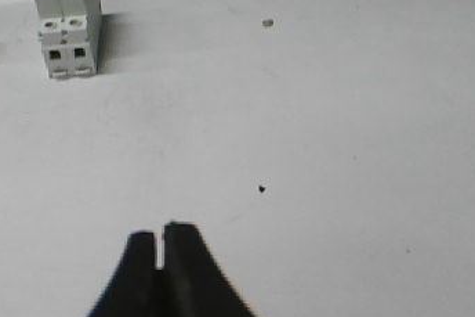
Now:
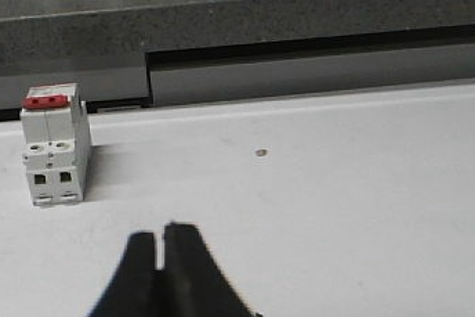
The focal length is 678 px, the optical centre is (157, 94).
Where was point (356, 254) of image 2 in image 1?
[353, 128]
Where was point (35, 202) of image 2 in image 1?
[51, 75]
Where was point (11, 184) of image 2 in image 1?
[27, 56]
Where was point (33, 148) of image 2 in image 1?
[47, 25]
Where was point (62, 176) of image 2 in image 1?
[76, 52]
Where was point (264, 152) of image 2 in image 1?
[270, 23]
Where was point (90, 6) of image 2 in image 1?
out of view
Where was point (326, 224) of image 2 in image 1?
[327, 99]
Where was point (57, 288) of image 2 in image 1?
[77, 160]
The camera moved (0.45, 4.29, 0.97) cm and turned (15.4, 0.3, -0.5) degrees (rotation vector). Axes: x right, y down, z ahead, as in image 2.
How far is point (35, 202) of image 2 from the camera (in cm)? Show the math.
Match in image 1: (51, 75)
Lens distortion: small
Corrected for the turn = (51, 75) rotated by (-15.4, -0.3, 0.5) degrees = (44, 260)
Parallax in y = 260 − 202 = 58 px
Pixels from centre = 260 − 94 = 166 px
Depth = (focal length × move down − pixels from centre × move ahead) ÷ parallax = (678 × 4.29 − 166 × 0.97) ÷ 58 = (2908.62 − 161.02) ÷ 58 = 2747.6 ÷ 58 = 47.4 cm
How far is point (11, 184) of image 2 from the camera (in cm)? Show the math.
Match in image 1: (27, 56)
Lens distortion: small
Corrected for the turn = (27, 56) rotated by (-15.4, -0.3, 0.5) degrees = (20, 239)
Parallax in y = 239 − 184 = 55 px
Pixels from centre = 239 − 94 = 145 px
Depth = (focal length × move down − pixels from centre × move ahead) ÷ parallax = (678 × 4.29 − 145 × 0.97) ÷ 55 = (2908.62 − 140.65) ÷ 55 = 2767.97 ÷ 55 = 50.3 cm
